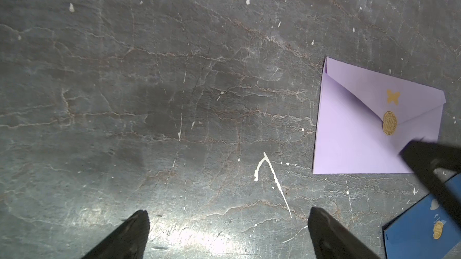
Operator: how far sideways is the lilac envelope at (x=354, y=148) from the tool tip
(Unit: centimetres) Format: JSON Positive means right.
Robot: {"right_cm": 14.0}
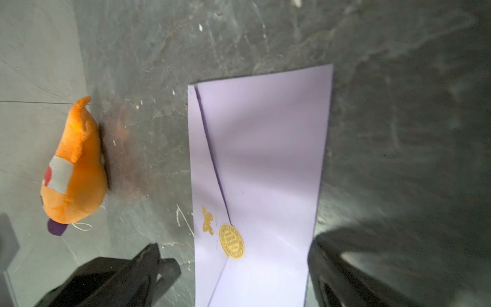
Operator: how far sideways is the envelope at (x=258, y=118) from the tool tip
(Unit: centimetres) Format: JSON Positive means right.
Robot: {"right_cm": 1.2}
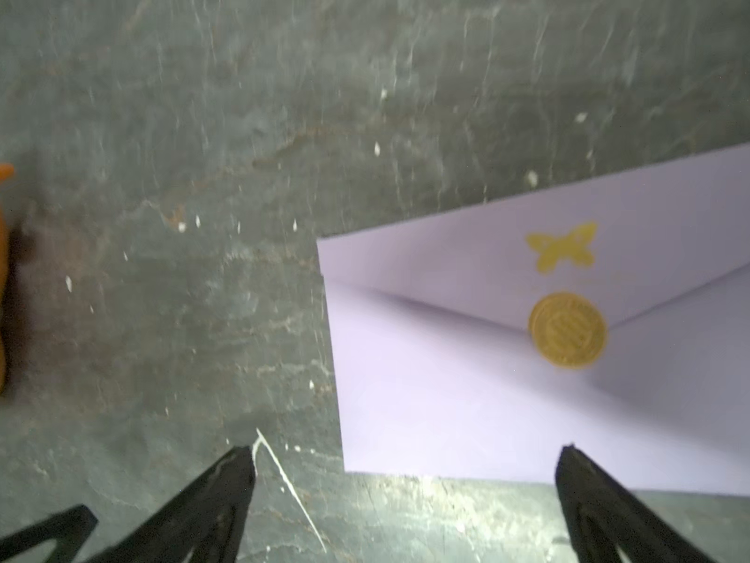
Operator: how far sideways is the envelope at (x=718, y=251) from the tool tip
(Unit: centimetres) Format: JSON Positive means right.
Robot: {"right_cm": 10.6}
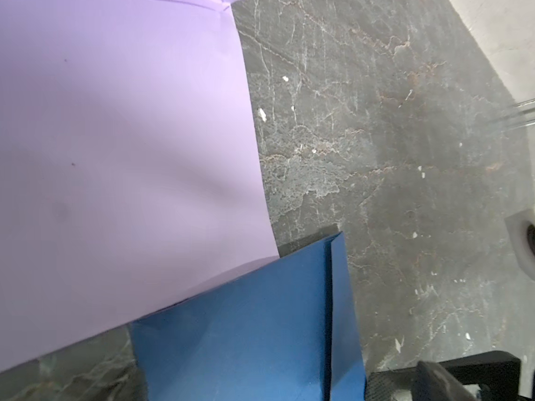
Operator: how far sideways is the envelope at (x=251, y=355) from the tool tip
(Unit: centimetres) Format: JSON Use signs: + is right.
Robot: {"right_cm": -1.2}
